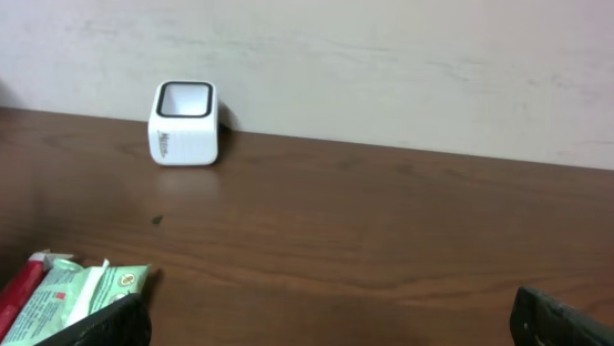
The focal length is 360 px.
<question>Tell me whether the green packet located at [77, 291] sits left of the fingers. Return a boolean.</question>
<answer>true</answer>
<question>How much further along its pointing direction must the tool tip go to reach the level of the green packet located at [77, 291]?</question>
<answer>approx. 5.5 in</answer>
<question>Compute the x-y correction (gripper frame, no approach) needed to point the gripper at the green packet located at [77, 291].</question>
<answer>left 7.3 in, down 4.2 in</answer>
